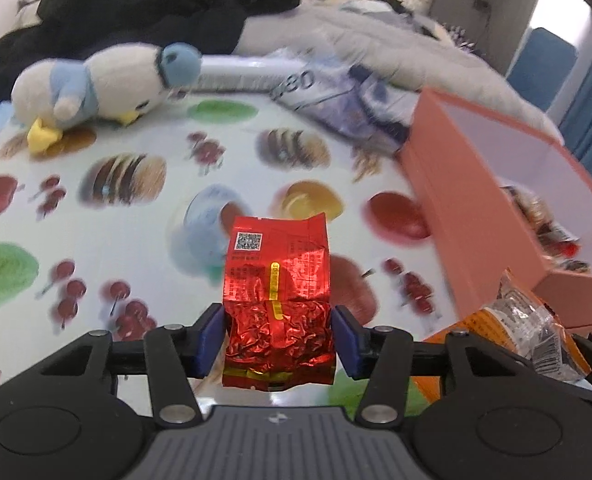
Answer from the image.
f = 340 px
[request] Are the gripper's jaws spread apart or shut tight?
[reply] Partly open, around a packet
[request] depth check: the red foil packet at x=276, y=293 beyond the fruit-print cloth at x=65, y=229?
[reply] No.
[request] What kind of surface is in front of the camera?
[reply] It is a white surface printed with colourful fruit and other food pictures.
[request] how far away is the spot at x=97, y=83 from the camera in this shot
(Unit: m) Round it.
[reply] 0.34
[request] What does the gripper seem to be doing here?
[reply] Picking up or placing a packet
